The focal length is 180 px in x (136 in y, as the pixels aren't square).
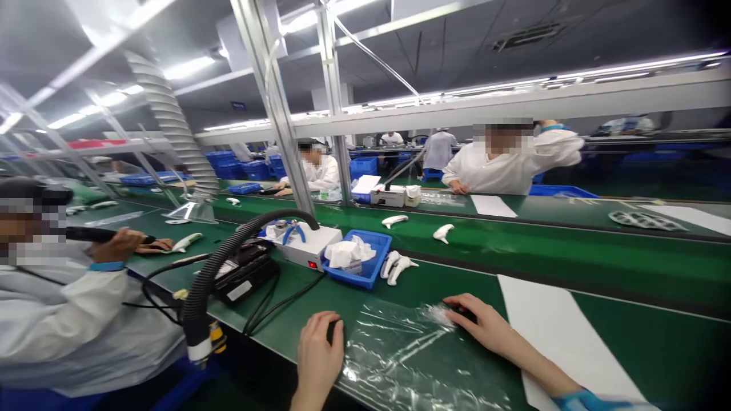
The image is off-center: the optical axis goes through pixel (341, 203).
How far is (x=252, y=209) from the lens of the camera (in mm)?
1161

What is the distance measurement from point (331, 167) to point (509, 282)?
120.5 centimetres

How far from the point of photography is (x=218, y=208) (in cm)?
115.3

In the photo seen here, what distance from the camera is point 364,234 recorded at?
587 millimetres

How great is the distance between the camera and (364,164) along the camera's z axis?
3.360 metres

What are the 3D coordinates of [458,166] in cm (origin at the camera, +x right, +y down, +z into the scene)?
(71.9, -29.8, 109.1)

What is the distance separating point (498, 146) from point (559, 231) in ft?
1.827

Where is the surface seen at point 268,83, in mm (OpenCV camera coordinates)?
(-159, -348, 389)

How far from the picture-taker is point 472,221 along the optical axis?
1066 millimetres

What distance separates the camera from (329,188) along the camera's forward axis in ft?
3.585

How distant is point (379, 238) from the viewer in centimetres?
57.0

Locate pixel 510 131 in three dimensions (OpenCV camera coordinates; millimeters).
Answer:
(762, -424, 798)

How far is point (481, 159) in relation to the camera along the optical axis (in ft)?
3.101

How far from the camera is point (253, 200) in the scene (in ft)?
3.908
